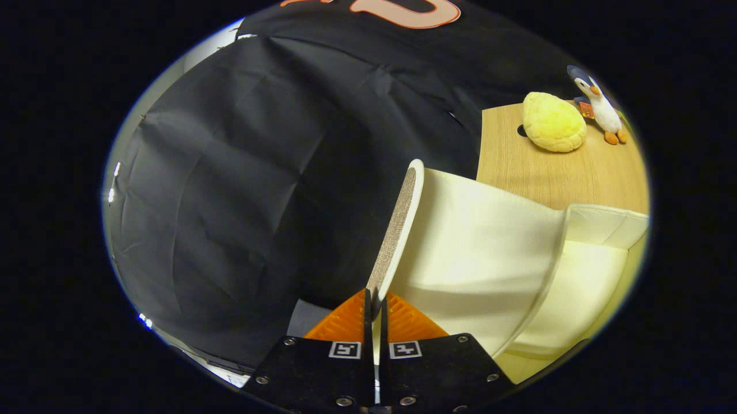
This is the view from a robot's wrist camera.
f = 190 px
How do point [342, 328] and point [432, 257] compare, which is closer to the camera? Point [342, 328]
How do point [293, 219] and point [456, 234] compare, which is closer to the camera? Point [456, 234]
How do point [284, 232] and point [499, 168] compare, which is closer to the camera? Point [499, 168]
How far away does point [431, 237] sit from the point where this was shot? Round it. Around 16 cm
Now find how far point [293, 219] is from point [456, 234]. Round it. Around 60 cm
